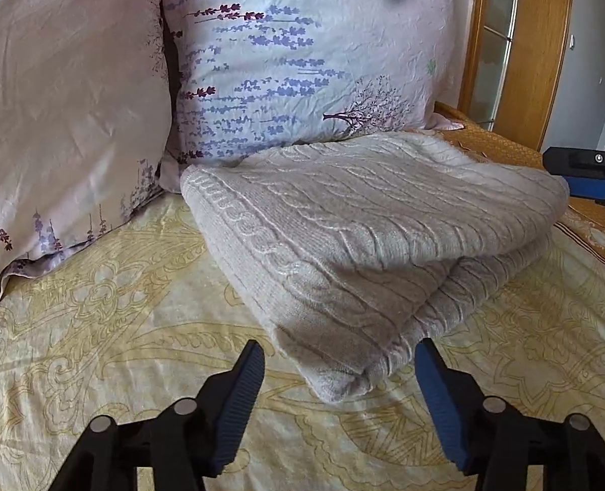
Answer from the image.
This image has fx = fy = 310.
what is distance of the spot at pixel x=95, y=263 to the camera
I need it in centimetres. about 22.1 cm
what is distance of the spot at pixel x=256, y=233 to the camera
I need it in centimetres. about 16.4 cm
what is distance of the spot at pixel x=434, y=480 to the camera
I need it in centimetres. about 9.7 cm
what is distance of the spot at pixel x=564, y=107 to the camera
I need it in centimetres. about 111.6 cm
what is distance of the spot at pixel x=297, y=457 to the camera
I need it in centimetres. about 11.0 cm
